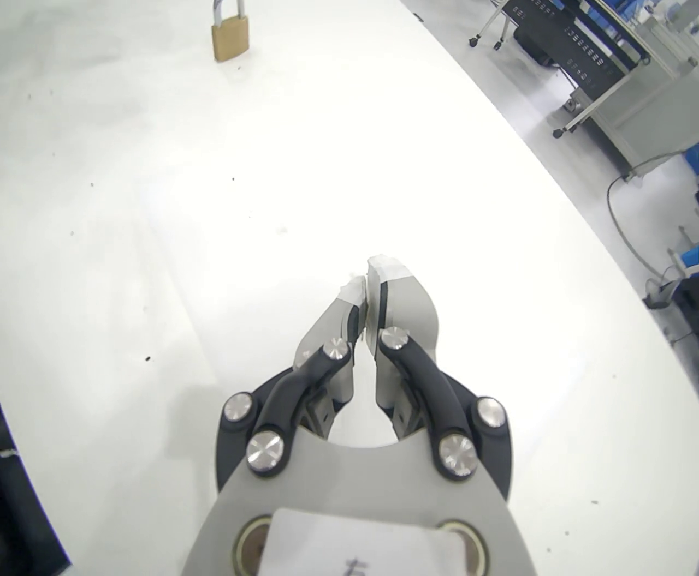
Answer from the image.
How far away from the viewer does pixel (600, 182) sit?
That's 194.7cm.
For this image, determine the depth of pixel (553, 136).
The depth is 193.7cm.
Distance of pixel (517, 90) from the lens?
Maybe 205.1cm.
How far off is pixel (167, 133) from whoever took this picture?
21.5cm from the camera.
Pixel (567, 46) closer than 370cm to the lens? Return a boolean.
true
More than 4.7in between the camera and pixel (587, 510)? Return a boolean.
true
